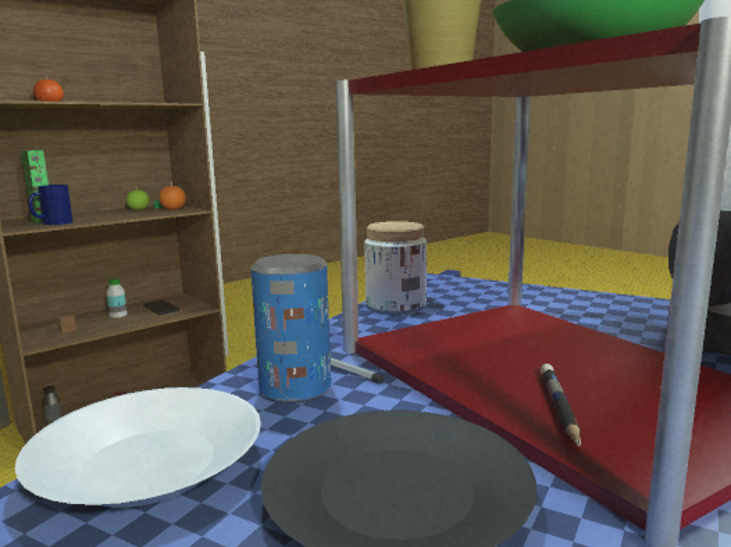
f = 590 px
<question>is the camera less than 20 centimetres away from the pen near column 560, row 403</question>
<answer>Nope.</answer>
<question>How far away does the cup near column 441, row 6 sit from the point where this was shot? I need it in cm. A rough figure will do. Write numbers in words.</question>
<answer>Fifty-one centimetres.</answer>
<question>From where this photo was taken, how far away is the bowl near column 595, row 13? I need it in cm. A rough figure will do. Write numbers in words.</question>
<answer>Thirty-seven centimetres.</answer>
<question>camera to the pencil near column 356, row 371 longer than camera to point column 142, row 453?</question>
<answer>Yep.</answer>
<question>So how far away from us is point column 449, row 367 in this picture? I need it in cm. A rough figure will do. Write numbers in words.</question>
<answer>Fifty-six centimetres.</answer>
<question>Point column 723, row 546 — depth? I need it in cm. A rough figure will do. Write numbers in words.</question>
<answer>Thirty-three centimetres.</answer>
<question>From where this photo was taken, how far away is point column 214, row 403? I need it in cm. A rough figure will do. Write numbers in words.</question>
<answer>Forty-eight centimetres.</answer>
